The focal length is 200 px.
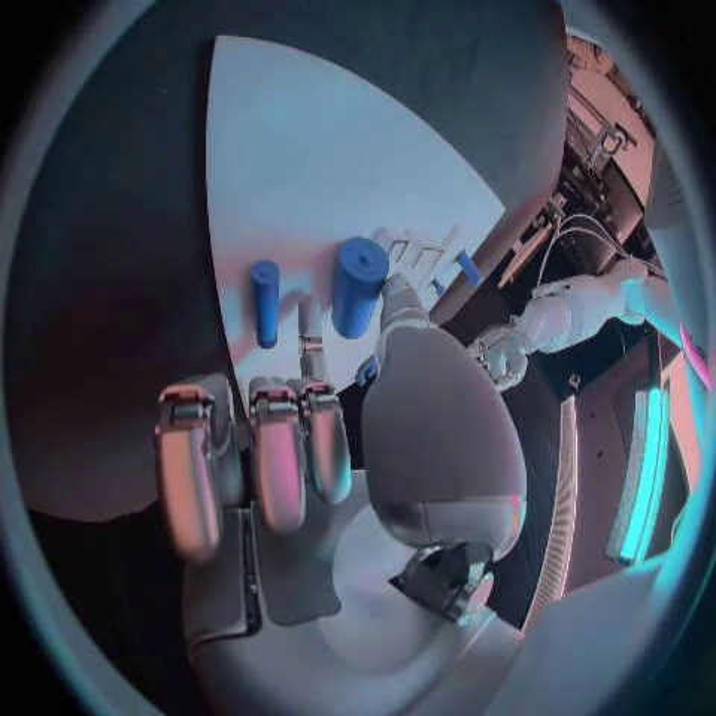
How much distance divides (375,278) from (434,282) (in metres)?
0.169

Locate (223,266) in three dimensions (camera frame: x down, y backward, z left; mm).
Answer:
(-37, -85, 66)

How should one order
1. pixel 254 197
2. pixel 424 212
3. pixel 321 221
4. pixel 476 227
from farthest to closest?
pixel 476 227 → pixel 424 212 → pixel 321 221 → pixel 254 197

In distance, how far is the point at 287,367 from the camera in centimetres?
20.1

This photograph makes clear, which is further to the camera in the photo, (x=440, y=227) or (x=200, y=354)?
(x=440, y=227)

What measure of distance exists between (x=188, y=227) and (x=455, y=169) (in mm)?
187

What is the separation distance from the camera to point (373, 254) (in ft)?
0.423

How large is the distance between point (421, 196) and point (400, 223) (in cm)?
2.4

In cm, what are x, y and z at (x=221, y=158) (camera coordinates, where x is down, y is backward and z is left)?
(-6.1, -5.3, 5.1)

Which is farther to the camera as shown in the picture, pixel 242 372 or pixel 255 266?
pixel 242 372

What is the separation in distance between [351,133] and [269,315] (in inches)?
3.50

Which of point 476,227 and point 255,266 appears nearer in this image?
point 255,266

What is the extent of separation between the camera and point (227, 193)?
2.51 inches

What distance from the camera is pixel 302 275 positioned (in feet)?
0.411

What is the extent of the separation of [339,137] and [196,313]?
10.9 cm

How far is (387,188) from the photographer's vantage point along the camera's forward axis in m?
0.111

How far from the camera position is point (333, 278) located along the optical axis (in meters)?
0.146

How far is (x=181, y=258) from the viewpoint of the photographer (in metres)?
0.070

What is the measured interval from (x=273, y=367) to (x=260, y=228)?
0.393 feet

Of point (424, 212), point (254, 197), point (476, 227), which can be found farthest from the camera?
point (476, 227)

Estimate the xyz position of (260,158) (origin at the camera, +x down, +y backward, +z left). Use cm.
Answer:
(-6.5, -6.2, 3.9)

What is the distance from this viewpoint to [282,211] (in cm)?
8.6

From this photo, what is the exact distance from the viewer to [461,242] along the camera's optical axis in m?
0.229
